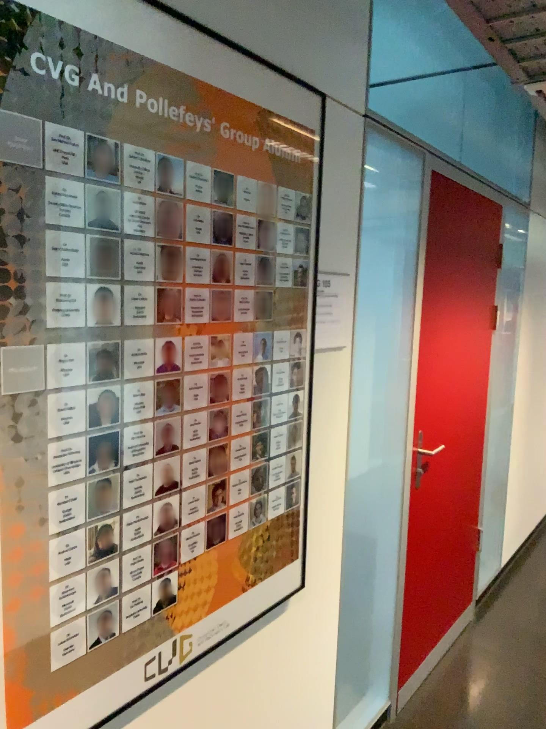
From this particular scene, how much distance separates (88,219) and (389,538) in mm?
1807

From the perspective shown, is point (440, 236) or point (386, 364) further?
point (440, 236)

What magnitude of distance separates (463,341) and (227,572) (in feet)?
5.63

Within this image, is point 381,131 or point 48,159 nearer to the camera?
point 48,159

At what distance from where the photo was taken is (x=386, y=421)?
215cm

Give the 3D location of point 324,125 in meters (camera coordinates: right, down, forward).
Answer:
(0.14, -0.60, 1.59)

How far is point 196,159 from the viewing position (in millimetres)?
1186

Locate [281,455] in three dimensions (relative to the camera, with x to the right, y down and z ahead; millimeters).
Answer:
(24, 248, 1528)

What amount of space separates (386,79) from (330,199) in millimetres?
2566

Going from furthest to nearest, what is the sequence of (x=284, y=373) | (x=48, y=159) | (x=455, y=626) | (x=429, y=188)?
(x=455, y=626)
(x=429, y=188)
(x=284, y=373)
(x=48, y=159)

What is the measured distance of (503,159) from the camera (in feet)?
11.3

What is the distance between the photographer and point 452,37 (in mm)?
3244

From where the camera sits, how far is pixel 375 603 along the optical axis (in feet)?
7.59

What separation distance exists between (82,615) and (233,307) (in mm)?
658

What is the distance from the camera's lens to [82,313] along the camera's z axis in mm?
1001

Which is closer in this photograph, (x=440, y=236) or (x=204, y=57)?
(x=204, y=57)

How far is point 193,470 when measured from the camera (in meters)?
1.26

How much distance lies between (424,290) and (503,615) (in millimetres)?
1945

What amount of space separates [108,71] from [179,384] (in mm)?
567

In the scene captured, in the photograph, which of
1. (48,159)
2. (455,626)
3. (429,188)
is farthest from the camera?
(455,626)

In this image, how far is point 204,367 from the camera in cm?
126

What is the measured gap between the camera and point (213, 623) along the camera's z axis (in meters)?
1.38

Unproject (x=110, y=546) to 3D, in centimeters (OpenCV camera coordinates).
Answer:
(-29, 34, 110)
